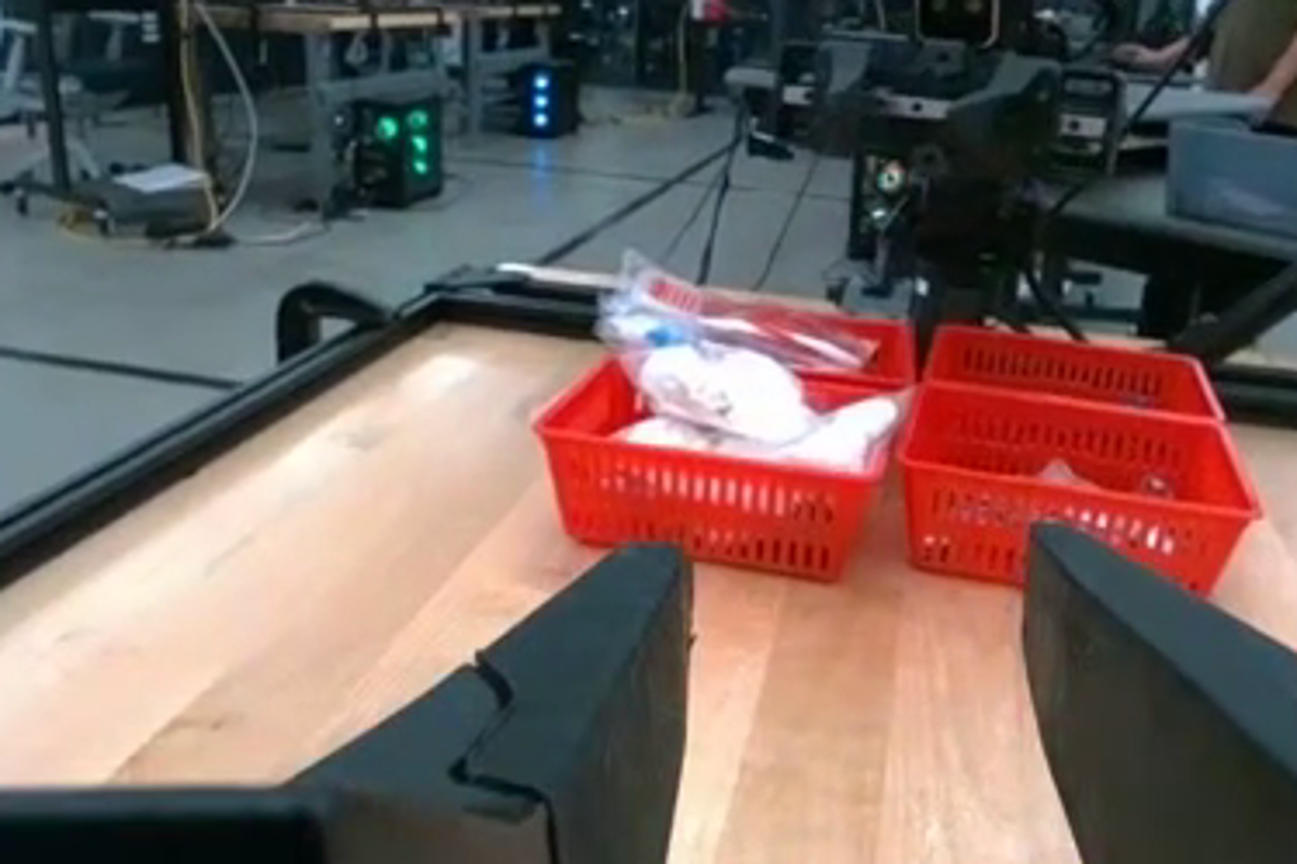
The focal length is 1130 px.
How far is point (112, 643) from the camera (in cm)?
41.2
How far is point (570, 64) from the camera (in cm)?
554.1
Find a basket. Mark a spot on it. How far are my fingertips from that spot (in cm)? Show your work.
Where the fingertips would meet: at (852, 561), depth ≈ 11.0 cm
Basket: at (1166, 508), depth ≈ 46.0 cm
Ahead = object depth - fingertip depth = 46.0 - 11.0 = 35.0 cm
Right of the fingertips ≈ 16.2 cm
Down from the fingertips ≈ 4.0 cm
Straight-line distance = sqrt(ahead^2 + right^2 + down^2) = sqrt(35.0^2 + 16.2^2 + 4.0^2) = 38.8 cm
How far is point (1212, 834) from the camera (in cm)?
7.1
